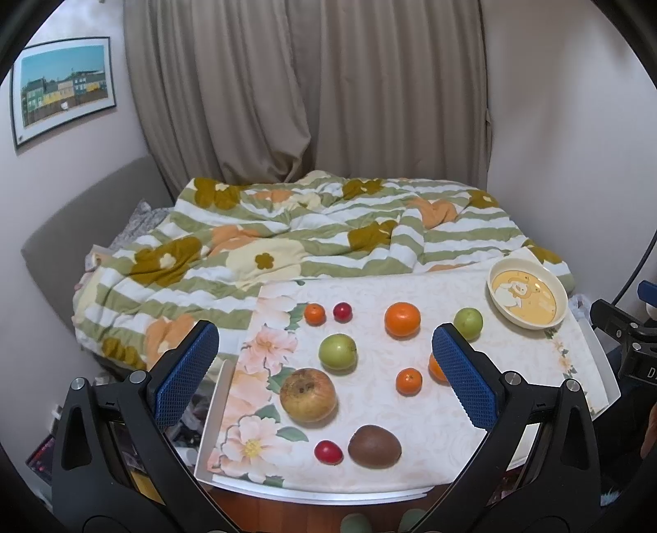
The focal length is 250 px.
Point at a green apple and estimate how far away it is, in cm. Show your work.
Location: (338, 351)
Endpoints: (318, 357), (357, 351)
Span in the image = √((357 - 318)² + (357 - 351)²) = 39 px
Actual span ≈ 5.4 cm
Distance from the camera = focal length × actual span / span in the image = 250 × 5.4 / 39 = 34.6 cm
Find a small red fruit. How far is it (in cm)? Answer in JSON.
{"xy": [327, 452], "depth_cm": 22.7}
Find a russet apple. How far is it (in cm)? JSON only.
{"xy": [308, 395], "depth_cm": 26.3}
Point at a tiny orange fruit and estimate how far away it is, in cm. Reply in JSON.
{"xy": [315, 314], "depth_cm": 41.2}
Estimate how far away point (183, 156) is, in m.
1.341
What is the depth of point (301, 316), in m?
0.441
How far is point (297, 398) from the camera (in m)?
0.263
